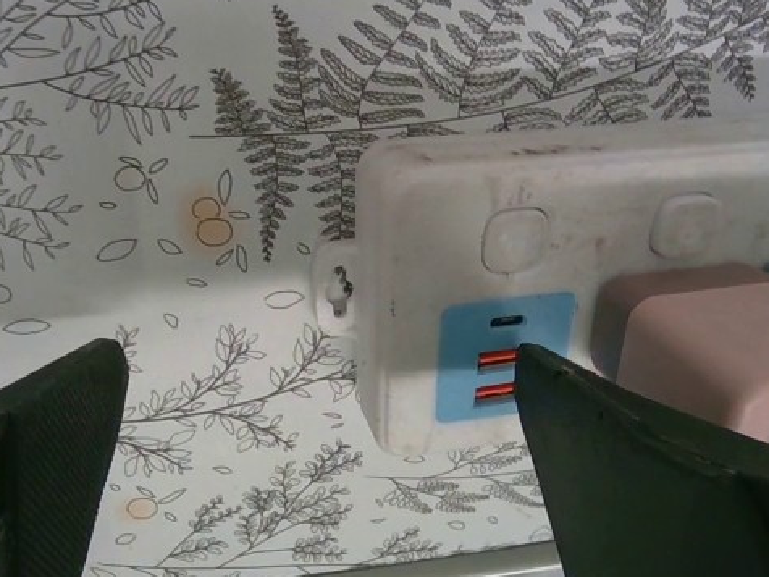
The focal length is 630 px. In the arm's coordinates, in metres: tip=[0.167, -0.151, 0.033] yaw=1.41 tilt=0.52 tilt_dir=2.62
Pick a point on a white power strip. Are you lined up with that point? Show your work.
White power strip: pixel (503, 231)
Going straight down, the gripper lands at: (299, 306)
Gap right in the picture ≈ 0.041 m
Gap up in the picture ≈ 0.030 m
Picture right, in the arm's axes = (cos(yaw), sin(yaw)) = (cos(1.41), sin(1.41)) = (0.160, 0.987)
Picture up, in the arm's axes = (-sin(yaw), cos(yaw)) = (-0.987, 0.160)
Move = gap right * picture right + gap up * picture up = 0.041 * (0.160, 0.987) + 0.030 * (-0.987, 0.160) = (-0.023, 0.045) m
Target = tip + move = (0.167, -0.151) + (-0.023, 0.045) = (0.144, -0.106) m
Length of the move = sqrt((-0.023)^2 + 0.045^2) = 0.051 m
Lined up (within 0.02 m)? 0.051 >= 0.02, so no
